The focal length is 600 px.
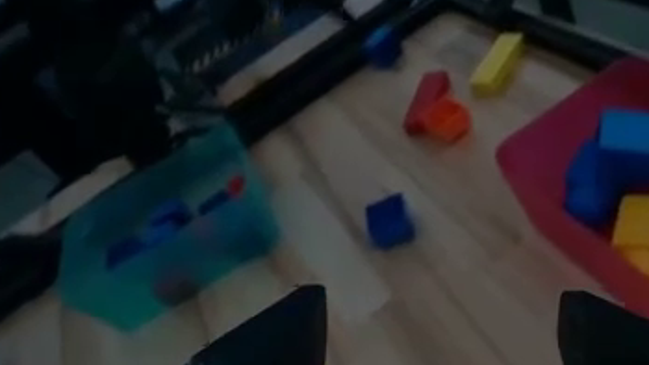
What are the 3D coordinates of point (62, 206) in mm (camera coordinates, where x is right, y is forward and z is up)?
(-320, 782, -31)

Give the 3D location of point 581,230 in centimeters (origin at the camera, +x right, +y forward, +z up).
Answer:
(14.2, 32.1, -2.7)

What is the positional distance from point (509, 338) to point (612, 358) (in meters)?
0.299

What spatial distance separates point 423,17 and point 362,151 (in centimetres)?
21.5

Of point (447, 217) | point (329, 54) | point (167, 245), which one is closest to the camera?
point (447, 217)

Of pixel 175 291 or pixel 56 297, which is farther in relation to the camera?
pixel 56 297

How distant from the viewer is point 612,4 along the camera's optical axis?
2001 mm

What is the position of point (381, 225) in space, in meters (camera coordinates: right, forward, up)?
(0.044, 0.459, -0.033)

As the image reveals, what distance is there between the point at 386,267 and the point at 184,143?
0.966 ft

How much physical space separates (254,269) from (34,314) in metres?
0.268

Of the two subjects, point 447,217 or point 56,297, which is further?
point 56,297

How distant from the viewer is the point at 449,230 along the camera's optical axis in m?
0.451

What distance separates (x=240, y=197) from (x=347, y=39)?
302 mm

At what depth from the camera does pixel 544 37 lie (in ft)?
1.802

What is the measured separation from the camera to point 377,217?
46.7cm

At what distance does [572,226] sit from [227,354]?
0.297 metres

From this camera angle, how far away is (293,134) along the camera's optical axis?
25.91 inches

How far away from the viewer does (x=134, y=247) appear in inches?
23.32

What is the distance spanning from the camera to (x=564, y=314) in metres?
0.100

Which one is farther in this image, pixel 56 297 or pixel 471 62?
pixel 56 297

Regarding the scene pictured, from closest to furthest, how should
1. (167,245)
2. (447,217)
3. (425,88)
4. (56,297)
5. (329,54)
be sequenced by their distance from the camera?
1. (447,217)
2. (167,245)
3. (425,88)
4. (56,297)
5. (329,54)

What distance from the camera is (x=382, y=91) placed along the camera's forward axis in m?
0.635

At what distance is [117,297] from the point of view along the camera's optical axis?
1.696 ft
